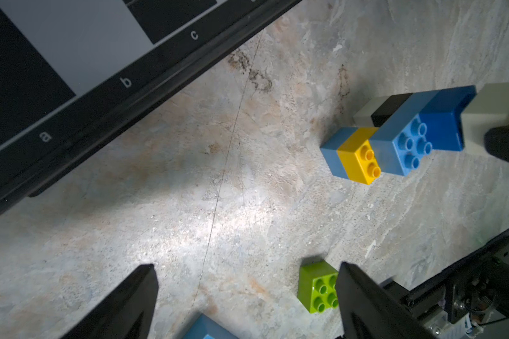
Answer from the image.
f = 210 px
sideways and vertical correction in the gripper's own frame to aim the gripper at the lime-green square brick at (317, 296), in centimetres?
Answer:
right by 6.4 cm, down by 10.4 cm
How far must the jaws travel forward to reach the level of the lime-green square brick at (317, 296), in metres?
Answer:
0.053 m
